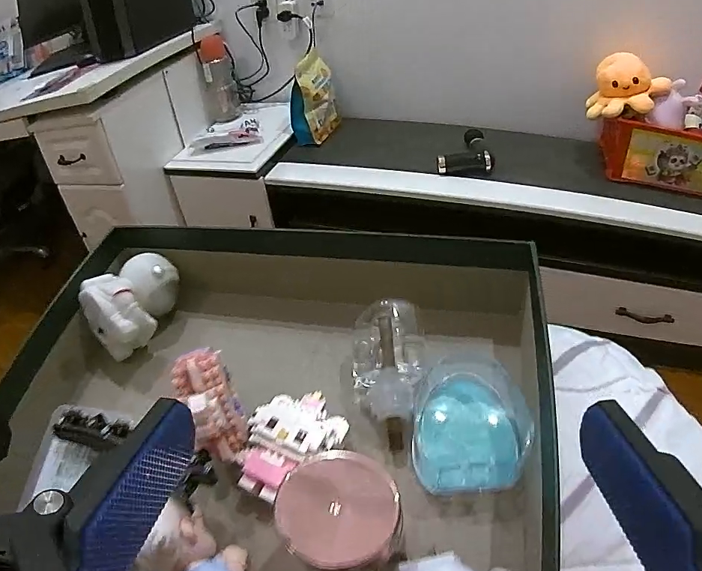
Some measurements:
> If you measured from the camera, would pixel (626, 448) or pixel (464, 86) be closer? Tell me briefly.
Closer: pixel (626, 448)
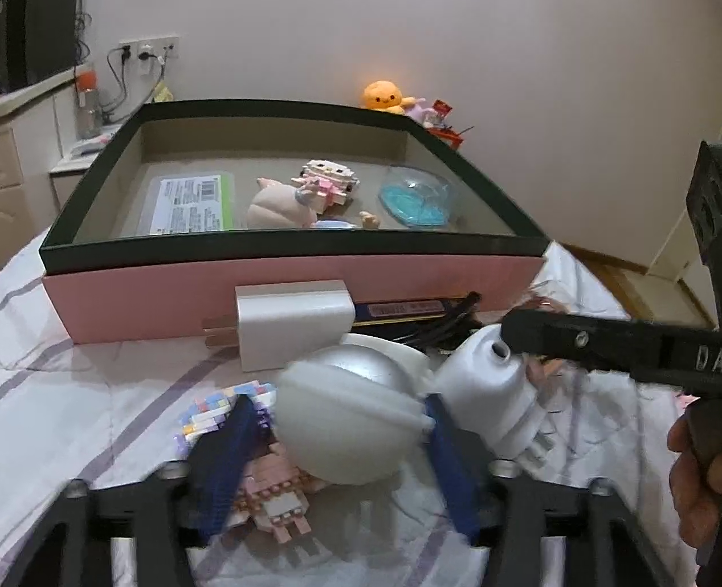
> If you measured from the camera, would pixel (218, 142) or pixel (45, 184) be closer? Tell me briefly.
Closer: pixel (218, 142)
